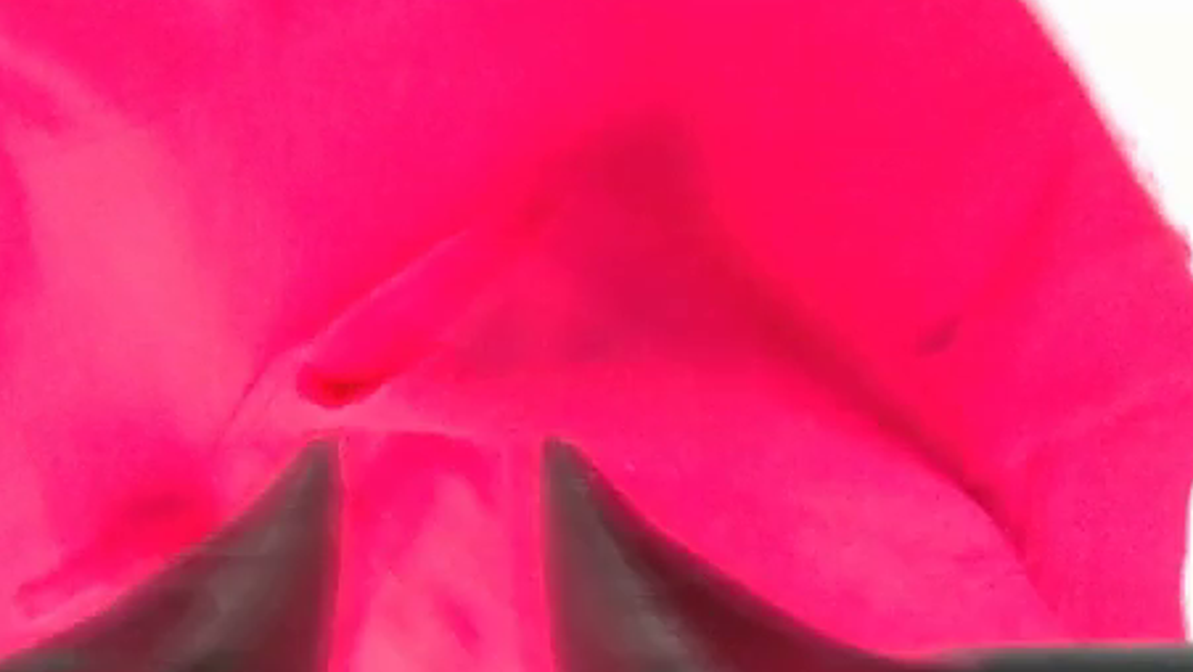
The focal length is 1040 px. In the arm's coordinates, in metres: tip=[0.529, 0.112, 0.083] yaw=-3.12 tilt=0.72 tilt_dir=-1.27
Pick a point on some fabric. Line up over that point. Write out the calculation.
Fabric: at (440, 80)
Where the gripper would land: (516, 366)
Error right in the picture: about -0.016 m
Error up in the picture: about 0.057 m
Picture right, in the arm's axes = (cos(yaw), sin(yaw)) = (cos(-3.12), sin(-3.12)) = (-1.000, -0.022)
Picture up, in the arm's axes = (-sin(yaw), cos(yaw)) = (0.022, -1.000)
Move = error right * picture right + error up * picture up = -0.016 * (-1.000, -0.022) + 0.057 * (0.022, -1.000) = (0.017, -0.057) m
Goal = tip + move = (0.529, 0.112) + (0.017, -0.057) = (0.546, 0.055) m
Distance to move = sqrt(0.017^2 + (-0.057)^2) = 0.059 m
Lined up to begin with (within 0.02 m)? 0.059 >= 0.02, so no
